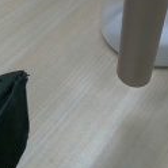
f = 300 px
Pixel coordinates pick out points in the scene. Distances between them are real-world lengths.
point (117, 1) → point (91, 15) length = 6 cm
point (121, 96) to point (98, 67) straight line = 3 cm
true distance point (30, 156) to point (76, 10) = 12 cm
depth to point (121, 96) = 18 cm
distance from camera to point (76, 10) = 23 cm
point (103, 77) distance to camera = 19 cm
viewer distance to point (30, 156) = 16 cm
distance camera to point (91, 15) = 22 cm
